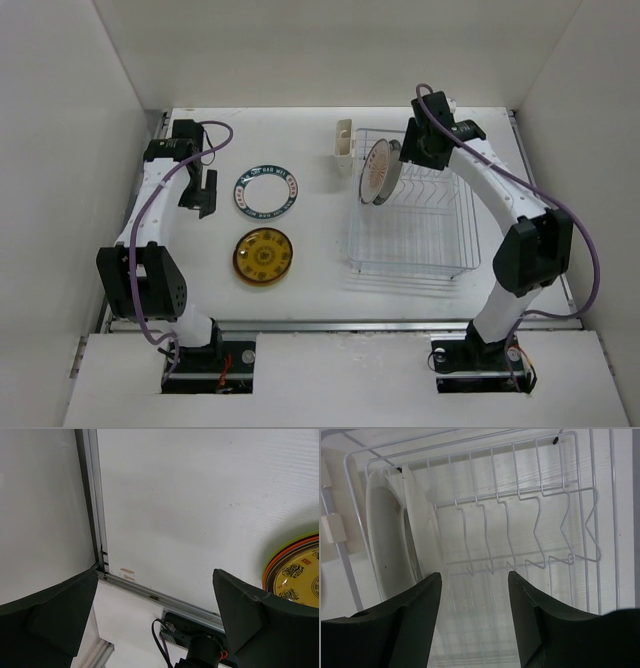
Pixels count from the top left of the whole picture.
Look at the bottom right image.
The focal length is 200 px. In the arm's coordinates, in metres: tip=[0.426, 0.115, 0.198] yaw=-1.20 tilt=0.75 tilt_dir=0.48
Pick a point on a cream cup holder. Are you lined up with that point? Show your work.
Cream cup holder: at (331, 528)
Where the gripper would land if it went straight down: (489, 549)
Error right in the picture ~ -0.152 m
Error up in the picture ~ 0.036 m
Picture right, in the arm's axes = (cos(yaw), sin(yaw)) = (cos(-1.20), sin(-1.20)) = (0.362, -0.932)
Picture up, in the arm's axes = (-sin(yaw), cos(yaw)) = (0.932, 0.362)
Move = error right * picture right + error up * picture up = -0.152 * (0.362, -0.932) + 0.036 * (0.932, 0.362) = (-0.021, 0.155) m
Goal = tip + move = (0.426, 0.115) + (-0.021, 0.155) = (0.405, 0.270) m
Distance to move = sqrt((-0.021)**2 + 0.155**2) = 0.156 m
Lined up (within 0.02 m)? 0.156 >= 0.02, so no
